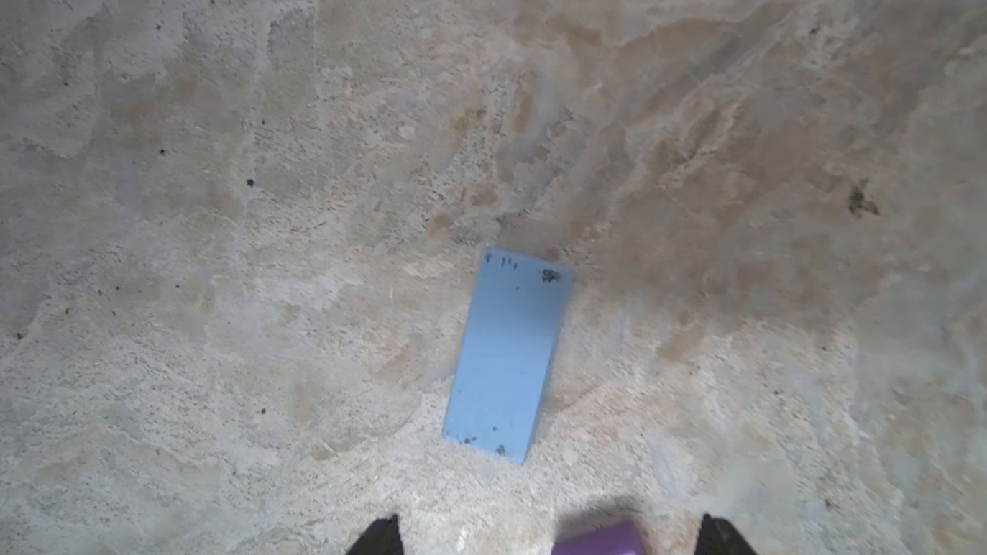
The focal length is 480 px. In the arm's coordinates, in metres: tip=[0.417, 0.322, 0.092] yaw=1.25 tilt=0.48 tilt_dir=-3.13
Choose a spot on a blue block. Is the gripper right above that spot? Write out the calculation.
Blue block: at (505, 355)
Going straight down, the gripper lands at: (578, 424)
Offset right in the picture ~ -0.022 m
Offset up in the picture ~ 0.024 m
Picture right, in the arm's axes = (cos(yaw), sin(yaw)) = (cos(1.25), sin(1.25)) = (0.315, 0.949)
Picture up, in the arm's axes = (-sin(yaw), cos(yaw)) = (-0.949, 0.315)
Move = offset right * picture right + offset up * picture up = -0.022 * (0.315, 0.949) + 0.024 * (-0.949, 0.315) = (-0.030, -0.013) m
Target = tip + move = (0.417, 0.322) + (-0.030, -0.013) = (0.387, 0.309) m
Length of the move = sqrt((-0.030)**2 + (-0.013)**2) = 0.033 m
Lined up (within 0.02 m)? 0.033 >= 0.02, so no
